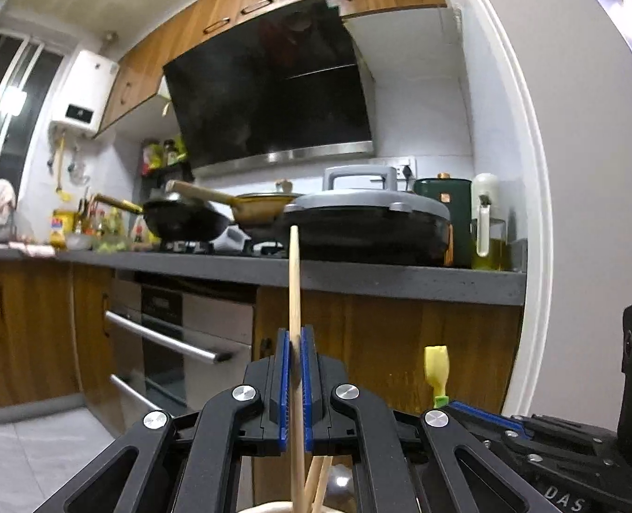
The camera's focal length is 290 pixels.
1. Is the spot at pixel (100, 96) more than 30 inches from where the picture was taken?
yes
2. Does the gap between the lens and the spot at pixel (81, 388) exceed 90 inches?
no
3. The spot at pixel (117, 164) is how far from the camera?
54.3 inches
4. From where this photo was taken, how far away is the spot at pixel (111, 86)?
50.5 inches
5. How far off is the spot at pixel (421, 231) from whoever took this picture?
16.0 inches
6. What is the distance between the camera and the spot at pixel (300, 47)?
32.0 inches
